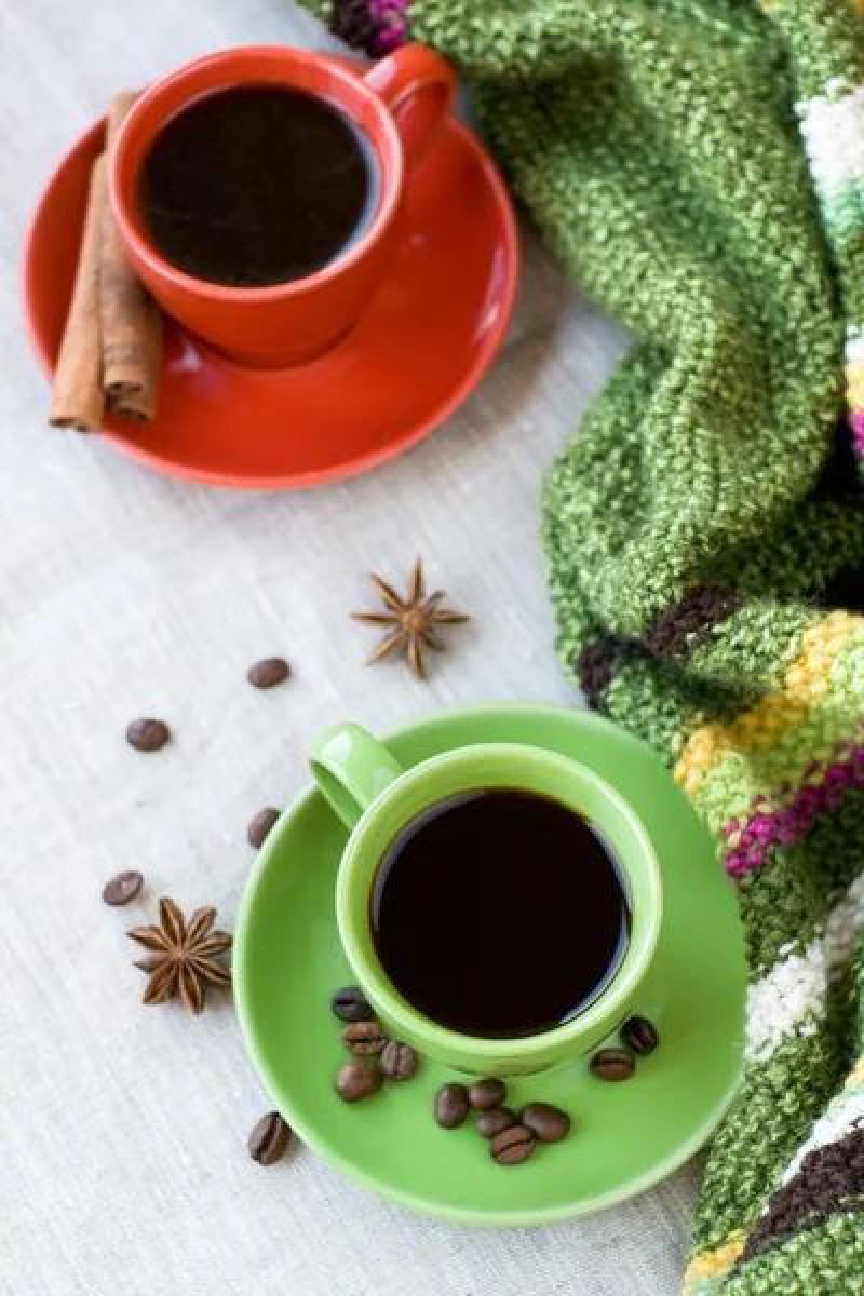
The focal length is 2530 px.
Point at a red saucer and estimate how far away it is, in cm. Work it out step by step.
Location: (335, 387)
Edge pixels: (46, 370), (513, 301)
Apparent size = sqrt((513 - 46)^2 + (370 - 301)^2) = 472 px
True size ≈ 12.2 cm
Distance from the camera = focal length * true size / apparent size = 2530 * 12.2 / 472 = 65.4 cm
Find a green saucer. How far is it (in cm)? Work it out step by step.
Location: (597, 1107)
Edge pixels: (238, 1003), (739, 1011)
Apparent size = sqrt((739 - 238)^2 + (1011 - 1003)^2) = 501 px
True size ≈ 11.9 cm
Distance from the camera = focal length * true size / apparent size = 2530 * 11.9 / 501 = 60.1 cm
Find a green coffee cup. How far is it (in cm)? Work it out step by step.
Location: (400, 806)
Edge pixels: (335, 729), (612, 1031)
Apparent size = sqrt((612 - 335)^2 + (1031 - 729)^2) = 410 px
True size ≈ 9.3 cm
Distance from the camera = focal length * true size / apparent size = 2530 * 9.3 / 410 = 57.4 cm
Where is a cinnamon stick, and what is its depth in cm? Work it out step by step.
Location: (126, 314)
Edge pixels: (113, 102), (135, 417)
Apparent size = sqrt((135 - 113)^2 + (417 - 102)^2) = 316 px
True size ≈ 8.0 cm
Distance from the camera = focal length * true size / apparent size = 2530 * 8.0 / 316 = 64.1 cm
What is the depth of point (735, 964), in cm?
60.5
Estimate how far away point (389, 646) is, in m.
0.642
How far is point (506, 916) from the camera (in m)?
0.591
